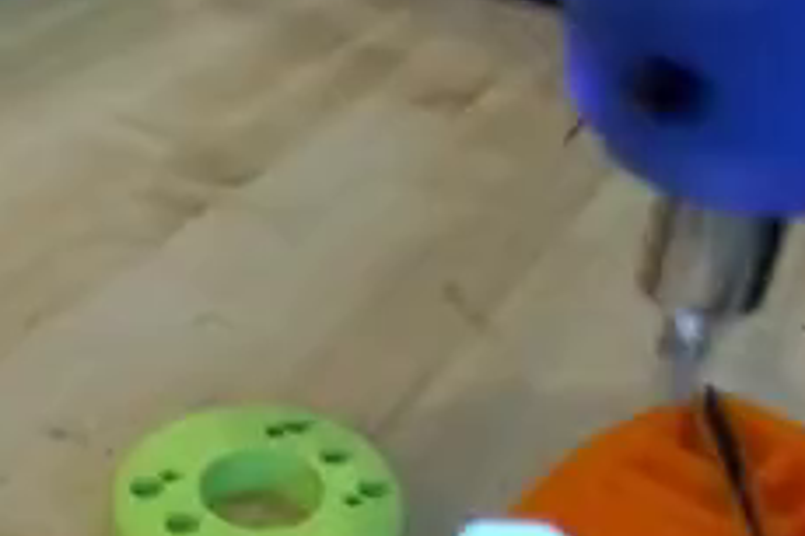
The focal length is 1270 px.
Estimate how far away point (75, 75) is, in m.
0.679
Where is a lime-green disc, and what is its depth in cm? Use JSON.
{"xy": [257, 492], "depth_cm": 41.9}
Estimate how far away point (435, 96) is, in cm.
71.6
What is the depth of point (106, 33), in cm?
72.8
